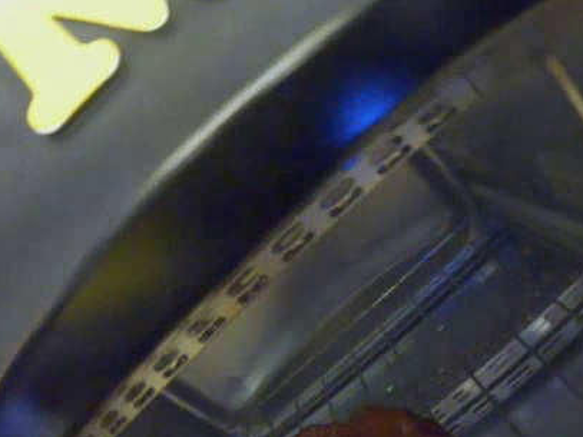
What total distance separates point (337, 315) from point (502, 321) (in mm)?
123

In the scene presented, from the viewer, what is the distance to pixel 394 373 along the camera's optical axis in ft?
0.720

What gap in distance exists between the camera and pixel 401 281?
0.916ft

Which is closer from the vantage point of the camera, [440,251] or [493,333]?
[493,333]

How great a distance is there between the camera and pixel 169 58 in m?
0.416

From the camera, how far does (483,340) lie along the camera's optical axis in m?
0.194

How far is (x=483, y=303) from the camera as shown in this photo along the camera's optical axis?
8.49 inches

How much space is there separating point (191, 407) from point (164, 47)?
1.197 ft

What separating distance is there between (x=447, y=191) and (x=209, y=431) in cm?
24.2

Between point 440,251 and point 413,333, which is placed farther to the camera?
point 440,251

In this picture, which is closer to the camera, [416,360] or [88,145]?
[416,360]

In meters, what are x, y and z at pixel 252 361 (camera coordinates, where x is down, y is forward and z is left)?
(0.110, 0.302, 0.029)

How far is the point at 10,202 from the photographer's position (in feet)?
1.352

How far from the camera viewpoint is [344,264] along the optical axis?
0.300m

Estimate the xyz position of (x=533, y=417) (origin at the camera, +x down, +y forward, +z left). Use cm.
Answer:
(8.4, 13.9, -8.8)

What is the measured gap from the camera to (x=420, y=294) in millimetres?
259

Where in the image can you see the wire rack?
[513,346]

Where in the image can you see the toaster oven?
(270, 145)

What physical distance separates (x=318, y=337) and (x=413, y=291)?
7.3cm
